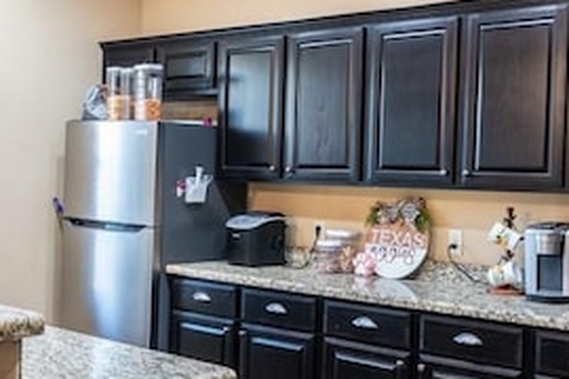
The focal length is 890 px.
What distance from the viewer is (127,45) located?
5278 mm

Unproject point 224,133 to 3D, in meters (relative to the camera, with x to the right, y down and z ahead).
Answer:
(-0.33, -0.30, 4.83)

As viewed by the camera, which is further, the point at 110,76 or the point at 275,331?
the point at 110,76

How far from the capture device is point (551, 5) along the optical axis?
370cm

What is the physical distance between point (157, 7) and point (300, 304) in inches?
95.3

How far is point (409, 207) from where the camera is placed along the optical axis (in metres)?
4.45

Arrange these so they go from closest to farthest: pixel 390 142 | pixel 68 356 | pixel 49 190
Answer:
pixel 68 356
pixel 390 142
pixel 49 190

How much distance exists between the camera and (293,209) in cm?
494

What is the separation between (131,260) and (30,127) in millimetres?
1062

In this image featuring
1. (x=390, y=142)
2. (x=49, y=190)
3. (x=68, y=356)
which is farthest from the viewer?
(x=49, y=190)

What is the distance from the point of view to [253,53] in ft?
15.4

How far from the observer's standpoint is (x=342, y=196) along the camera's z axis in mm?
4730

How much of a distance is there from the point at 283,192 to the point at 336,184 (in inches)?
25.3

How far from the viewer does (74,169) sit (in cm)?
490

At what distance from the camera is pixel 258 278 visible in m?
4.26

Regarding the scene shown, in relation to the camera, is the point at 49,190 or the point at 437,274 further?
the point at 49,190

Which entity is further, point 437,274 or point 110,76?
point 110,76

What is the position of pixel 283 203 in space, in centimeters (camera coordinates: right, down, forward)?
(-1, 8, 498)

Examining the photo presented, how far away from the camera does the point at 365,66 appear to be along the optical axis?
4269mm

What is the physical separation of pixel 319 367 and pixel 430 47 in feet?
5.02

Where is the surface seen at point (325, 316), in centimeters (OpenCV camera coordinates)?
(18, 58, 403)

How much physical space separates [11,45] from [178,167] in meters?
1.24

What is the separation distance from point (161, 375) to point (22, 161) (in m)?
3.33
